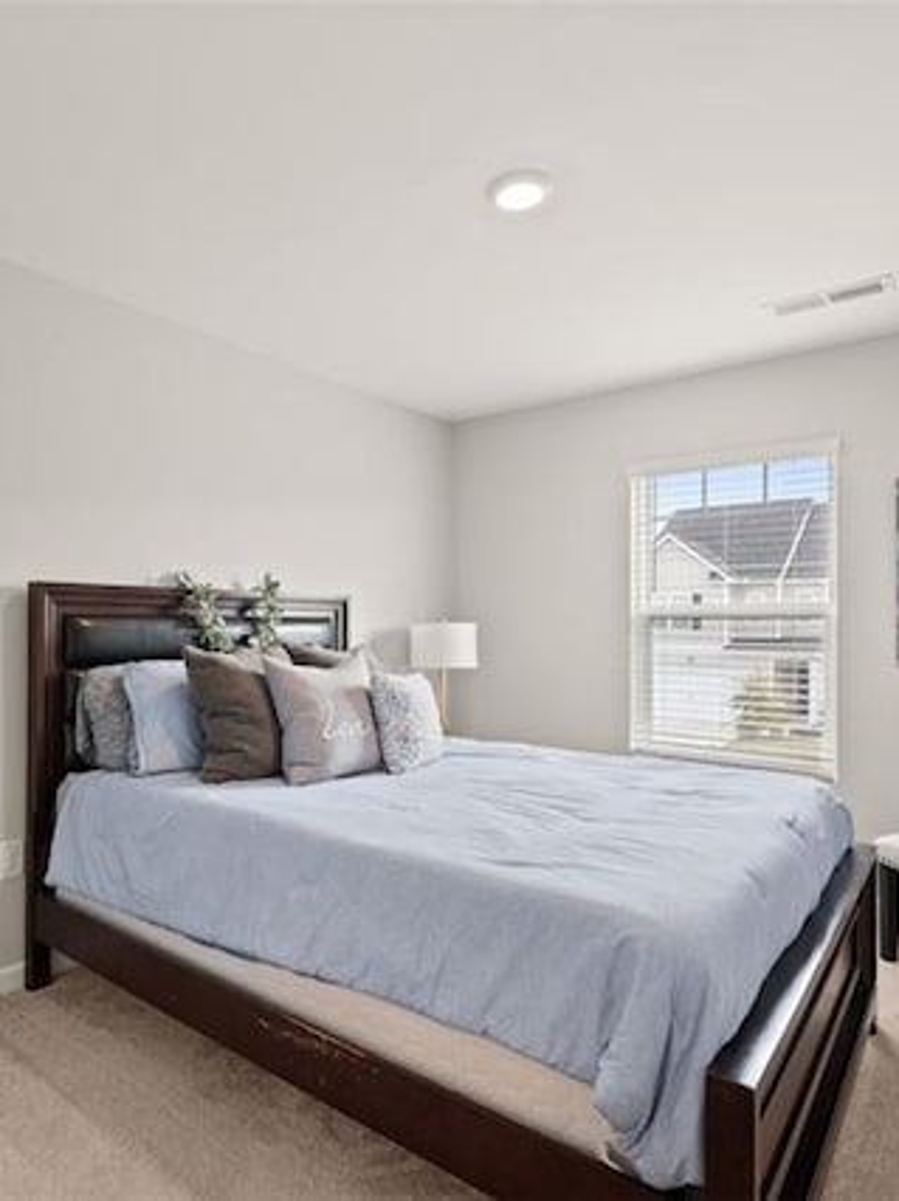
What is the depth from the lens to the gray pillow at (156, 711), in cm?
268.9
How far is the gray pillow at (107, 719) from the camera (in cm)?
270.9
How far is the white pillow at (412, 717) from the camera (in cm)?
285.5
